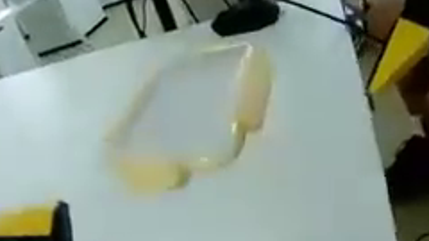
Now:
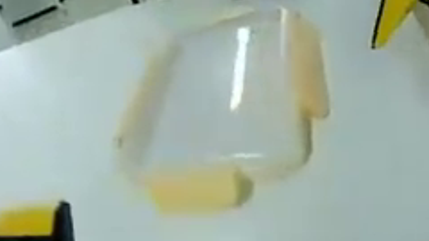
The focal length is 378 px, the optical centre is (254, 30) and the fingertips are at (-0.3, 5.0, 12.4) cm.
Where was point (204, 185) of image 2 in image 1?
[156, 172]
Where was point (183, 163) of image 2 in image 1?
[148, 157]
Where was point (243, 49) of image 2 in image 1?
[214, 76]
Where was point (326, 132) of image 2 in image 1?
[257, 143]
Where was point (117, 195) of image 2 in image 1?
[96, 179]
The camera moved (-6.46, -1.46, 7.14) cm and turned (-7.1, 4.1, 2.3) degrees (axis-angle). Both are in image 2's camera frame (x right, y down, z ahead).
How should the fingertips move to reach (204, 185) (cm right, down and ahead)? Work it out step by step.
Match in image 1: (156, 172)
Lens distortion: too large to triangulate
Estimated depth ≈ 22.0 cm
Right of the camera ≈ -3.1 cm
Down from the camera ≈ 9.7 cm
Offset = (right, down, depth) - fingertips = (-3.1, 9.7, 22.0) - (-0.3, 5.0, 12.4) = (-2.8, 4.7, 9.6) cm
Between the fingers? no
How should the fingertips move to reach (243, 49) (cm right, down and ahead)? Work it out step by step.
Match in image 1: (214, 76)
Lens distortion: small
With the camera's turn undone = (214, 76) rotated by (7.1, -4.1, -2.3) degrees = (188, 31)
Parallax in x = 188 - 243 = -55 px
Pixels from centre = 188 - 254 = -66 px
Depth = (focal length * move right - pixels from centre * move ahead) / parallax = (378 * (-6.46) - (-66) * 7.14) / (-55) = (-2441.88 - (-471.24)) / (-55) = -1970.64 / (-55) = 35.8 cm
Right of the camera = (x - centre x) * depth / focal length = (243 - 254) * 35.8 / 378 = -1.0 cm
Down from the camera = (y - centre y) * depth / focal length = (49 - 30) * 35.8 / 378 = 1.8 cm
Offset = (right, down, depth) - fingertips = (-1.0, 1.8, 35.8) - (-0.3, 5.0, 12.4) = (-0.7, -3.2, 23.4) cm
Between the fingers? no
